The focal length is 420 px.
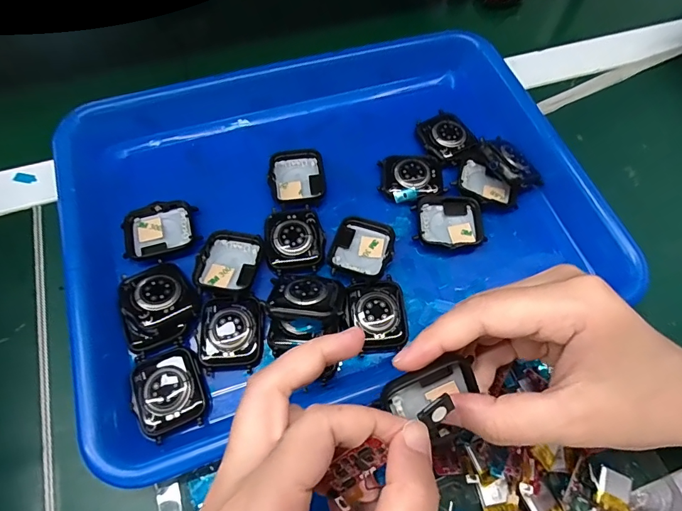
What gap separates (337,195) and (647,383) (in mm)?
201

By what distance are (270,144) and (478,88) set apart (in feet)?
0.564

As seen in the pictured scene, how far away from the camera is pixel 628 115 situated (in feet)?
1.191

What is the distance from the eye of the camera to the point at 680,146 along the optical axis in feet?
1.151

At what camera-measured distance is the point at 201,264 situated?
25.7 centimetres

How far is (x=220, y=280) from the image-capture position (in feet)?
0.846

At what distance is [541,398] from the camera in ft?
0.560

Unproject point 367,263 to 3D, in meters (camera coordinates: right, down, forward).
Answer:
(0.017, 0.005, 0.270)

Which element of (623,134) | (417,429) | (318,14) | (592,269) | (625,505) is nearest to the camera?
(417,429)

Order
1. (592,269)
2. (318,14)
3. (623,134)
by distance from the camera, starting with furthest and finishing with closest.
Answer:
(318,14) → (623,134) → (592,269)

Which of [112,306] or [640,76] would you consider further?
[640,76]

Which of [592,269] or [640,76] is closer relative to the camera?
[592,269]

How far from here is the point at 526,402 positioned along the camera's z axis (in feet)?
0.562

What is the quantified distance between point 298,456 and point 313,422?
0.012 meters

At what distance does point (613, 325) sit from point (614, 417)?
0.118 feet

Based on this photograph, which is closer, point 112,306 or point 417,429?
point 417,429

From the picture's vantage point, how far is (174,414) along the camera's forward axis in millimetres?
221

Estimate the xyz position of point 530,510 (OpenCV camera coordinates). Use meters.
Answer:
(0.101, 0.137, 0.225)

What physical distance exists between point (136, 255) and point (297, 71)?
0.606 feet

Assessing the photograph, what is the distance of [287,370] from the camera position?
167 mm

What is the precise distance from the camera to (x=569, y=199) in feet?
0.951

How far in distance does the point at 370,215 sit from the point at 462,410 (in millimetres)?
149

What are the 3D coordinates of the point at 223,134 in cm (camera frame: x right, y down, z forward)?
(-8.9, -9.2, 32.0)
